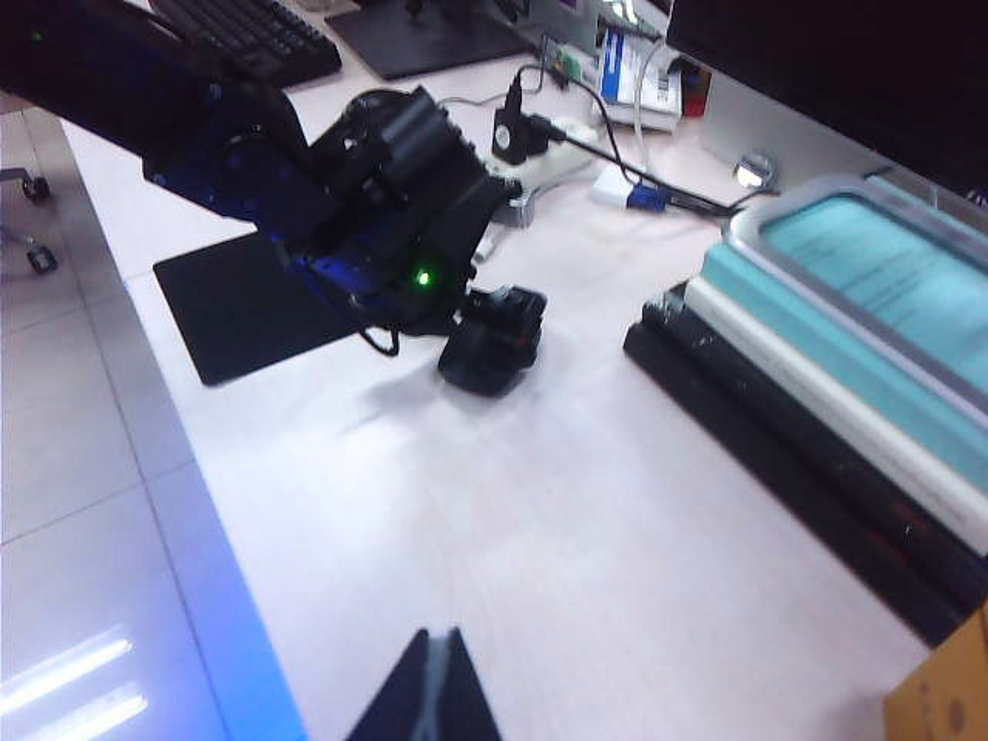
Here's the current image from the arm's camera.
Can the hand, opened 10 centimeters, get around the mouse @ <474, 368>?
Yes
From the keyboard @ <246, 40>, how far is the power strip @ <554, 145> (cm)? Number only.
45.7
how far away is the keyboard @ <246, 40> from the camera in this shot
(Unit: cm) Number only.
89.7
